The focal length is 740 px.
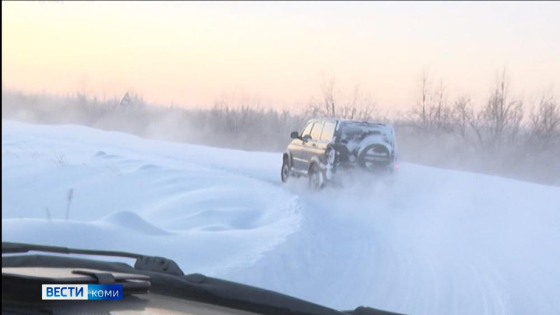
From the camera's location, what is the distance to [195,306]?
9.61 ft

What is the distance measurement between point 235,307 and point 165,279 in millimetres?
329

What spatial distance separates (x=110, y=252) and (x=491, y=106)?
1771 inches

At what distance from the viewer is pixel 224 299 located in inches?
119

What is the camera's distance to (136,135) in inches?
1934

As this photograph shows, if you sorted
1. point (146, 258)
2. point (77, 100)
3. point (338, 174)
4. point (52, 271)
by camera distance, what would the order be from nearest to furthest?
point (52, 271)
point (146, 258)
point (338, 174)
point (77, 100)

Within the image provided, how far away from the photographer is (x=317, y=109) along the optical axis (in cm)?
4928

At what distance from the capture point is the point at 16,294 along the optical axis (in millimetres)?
2406

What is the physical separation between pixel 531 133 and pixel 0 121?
4207 centimetres

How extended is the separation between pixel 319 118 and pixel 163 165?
486 cm

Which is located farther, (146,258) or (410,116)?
(410,116)

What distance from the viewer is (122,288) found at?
264cm

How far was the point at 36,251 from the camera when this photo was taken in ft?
11.2

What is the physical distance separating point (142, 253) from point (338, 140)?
1005 centimetres

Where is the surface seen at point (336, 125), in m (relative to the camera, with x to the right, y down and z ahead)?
(1.35, -0.77, 17.56)

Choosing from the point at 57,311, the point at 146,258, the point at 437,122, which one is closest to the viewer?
the point at 57,311

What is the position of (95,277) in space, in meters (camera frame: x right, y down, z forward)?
(-0.65, 0.42, 2.60)

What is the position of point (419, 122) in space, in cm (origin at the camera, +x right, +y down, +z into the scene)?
(924, -231, 4875)

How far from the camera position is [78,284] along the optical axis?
99.3 inches

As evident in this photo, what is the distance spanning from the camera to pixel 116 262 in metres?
3.39

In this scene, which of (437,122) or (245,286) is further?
(437,122)

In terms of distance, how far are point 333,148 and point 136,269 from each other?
14215 mm
